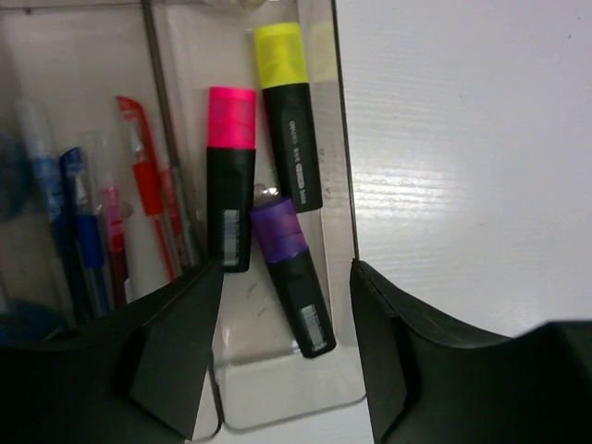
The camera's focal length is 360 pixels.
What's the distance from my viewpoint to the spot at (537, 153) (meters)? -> About 0.255 m
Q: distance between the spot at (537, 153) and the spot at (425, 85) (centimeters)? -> About 9.9 cm
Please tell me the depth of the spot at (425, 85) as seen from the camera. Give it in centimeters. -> About 23.2 cm
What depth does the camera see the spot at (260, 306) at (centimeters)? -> About 23.4 cm
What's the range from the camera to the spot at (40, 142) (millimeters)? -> About 188 mm
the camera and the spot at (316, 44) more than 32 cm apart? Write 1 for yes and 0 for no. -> 0
